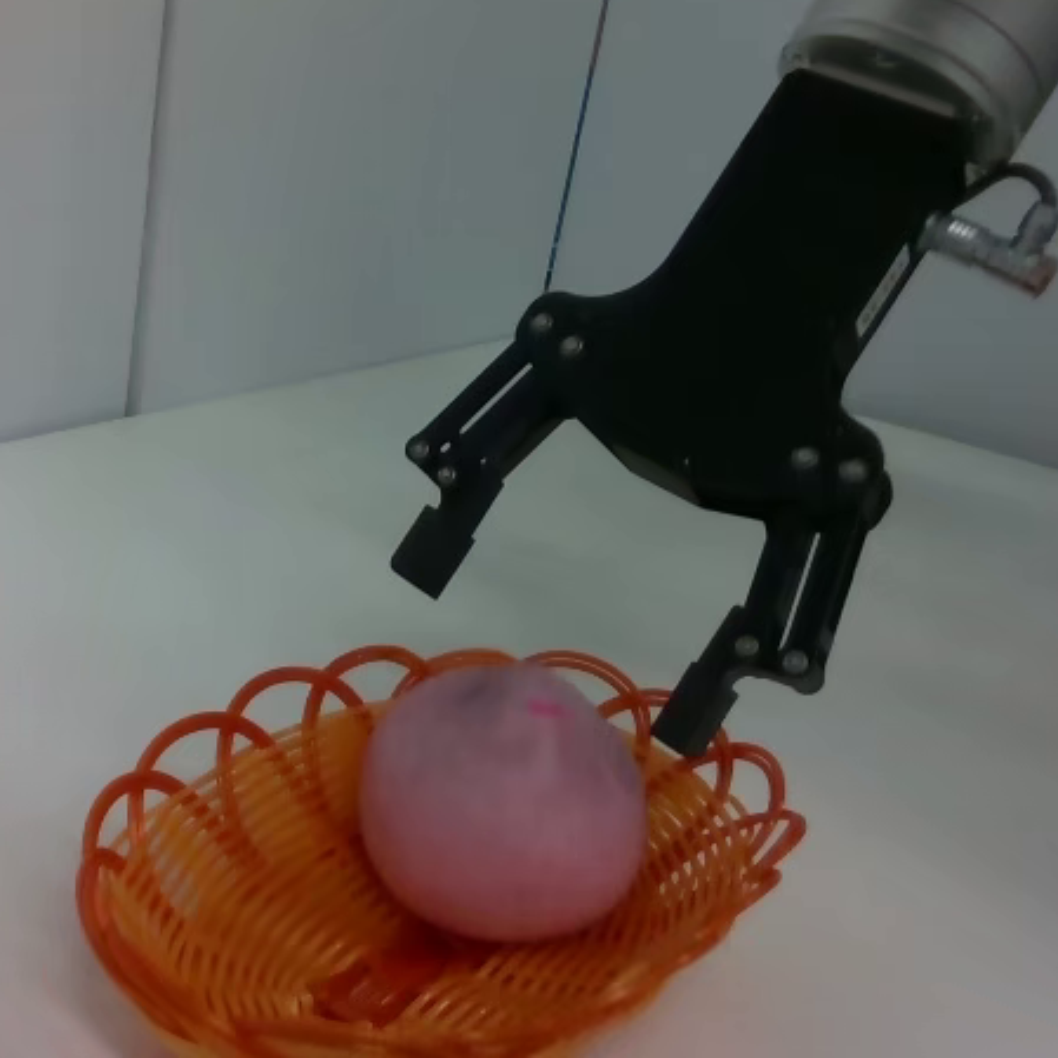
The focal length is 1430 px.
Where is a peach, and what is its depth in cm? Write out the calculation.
Pixel: (503, 802)
Endpoints: (358, 821), (643, 786)
Size in the image = sqrt((643 - 358)^2 + (821 - 786)^2) = 287 px
Actual size ≈ 6.4 cm
Distance = focal length * actual size / size in the image = 1430 * 6.4 / 287 = 31.9 cm
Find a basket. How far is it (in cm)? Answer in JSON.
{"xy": [196, 920], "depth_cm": 29.5}
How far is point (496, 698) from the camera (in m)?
0.31
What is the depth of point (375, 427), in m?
0.68
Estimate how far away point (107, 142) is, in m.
0.58
